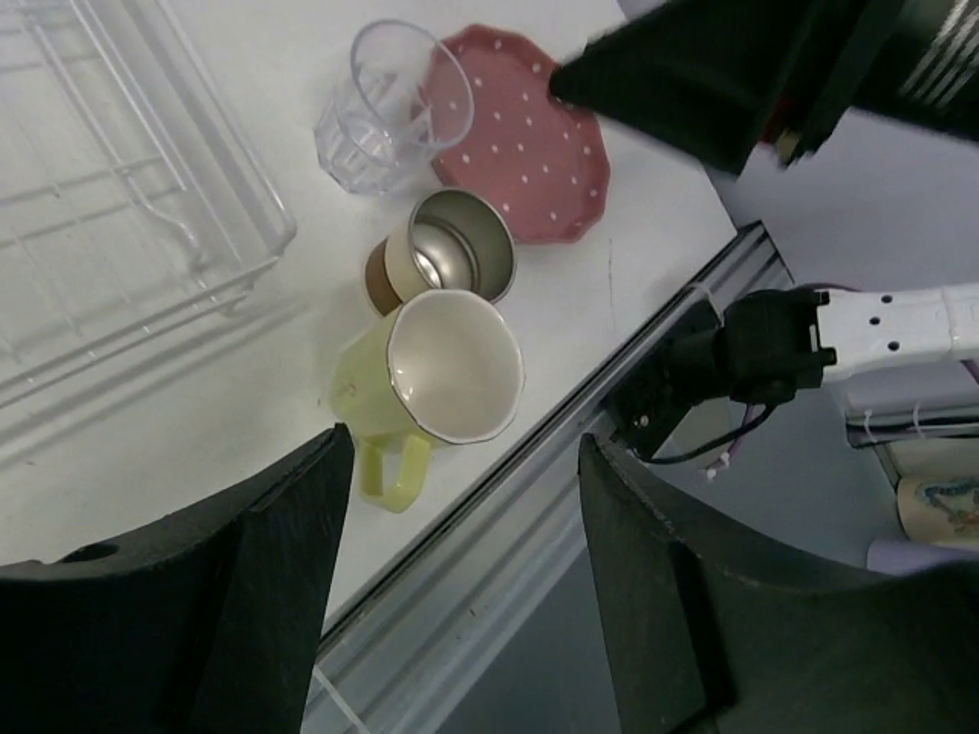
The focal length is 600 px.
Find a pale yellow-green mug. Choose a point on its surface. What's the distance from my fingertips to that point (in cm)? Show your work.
Where the fingertips would meet: pixel (463, 442), depth ~ 14.9 cm
Pale yellow-green mug: pixel (430, 344), depth ~ 32.6 cm
Ahead = object depth - fingertip depth = 32.6 - 14.9 = 17.7 cm
Right of the fingertips ~ -2.5 cm
Down from the fingertips ~ -3.2 cm
Straight-line distance = sqrt(ahead**2 + right**2 + down**2) = sqrt(17.7**2 + (-2.5)**2 + (-3.2)**2) = 18.2 cm
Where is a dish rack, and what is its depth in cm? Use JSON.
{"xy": [144, 217], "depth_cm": 34.3}
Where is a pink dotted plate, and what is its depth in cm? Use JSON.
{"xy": [531, 156], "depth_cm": 52.0}
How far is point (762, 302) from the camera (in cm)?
47.5
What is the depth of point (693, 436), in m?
0.581
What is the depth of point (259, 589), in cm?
9.2
